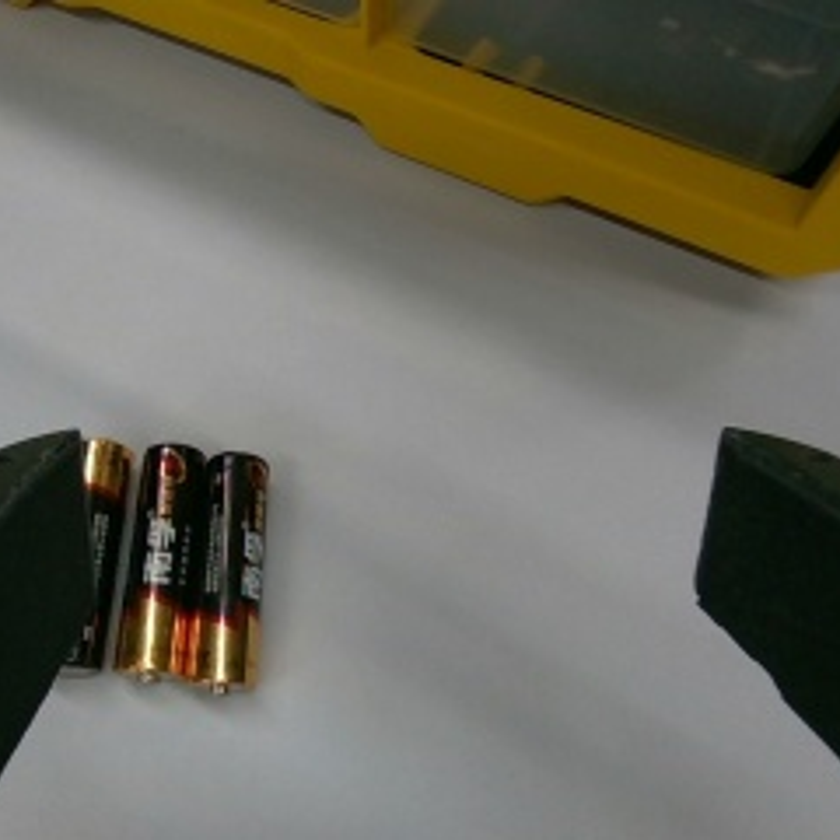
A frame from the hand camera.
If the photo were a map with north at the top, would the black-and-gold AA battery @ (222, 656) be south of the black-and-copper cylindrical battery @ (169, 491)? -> yes
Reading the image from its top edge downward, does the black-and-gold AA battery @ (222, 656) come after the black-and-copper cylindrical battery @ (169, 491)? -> yes
